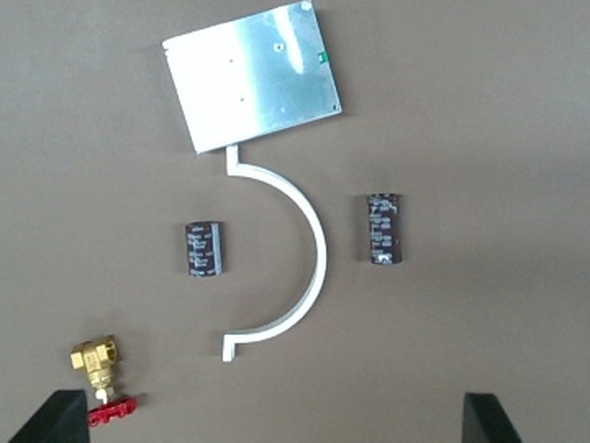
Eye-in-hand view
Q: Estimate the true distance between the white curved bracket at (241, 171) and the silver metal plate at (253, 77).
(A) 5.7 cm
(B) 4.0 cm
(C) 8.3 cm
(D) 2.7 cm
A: C
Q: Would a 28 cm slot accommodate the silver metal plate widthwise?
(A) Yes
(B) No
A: A
